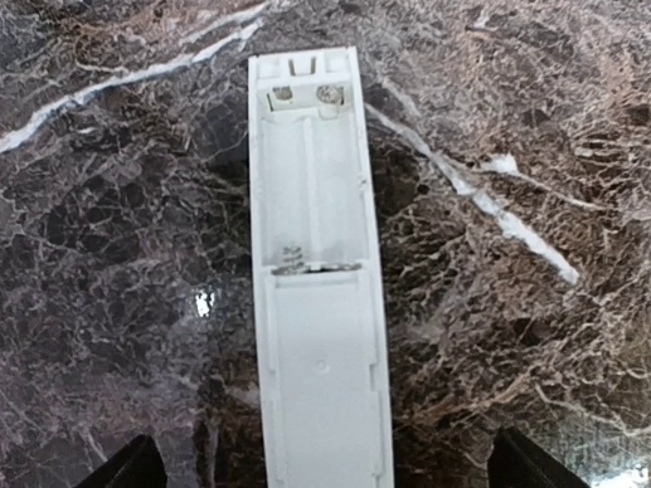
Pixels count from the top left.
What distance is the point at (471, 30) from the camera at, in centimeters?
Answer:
13.1cm.
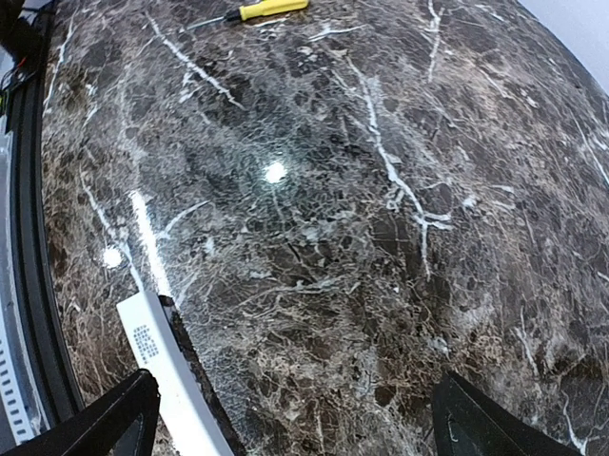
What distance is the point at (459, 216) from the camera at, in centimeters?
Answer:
24.5cm.
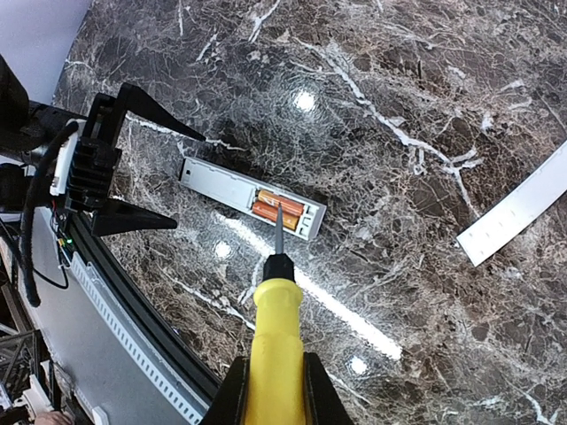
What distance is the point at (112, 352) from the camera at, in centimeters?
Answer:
43.7cm.
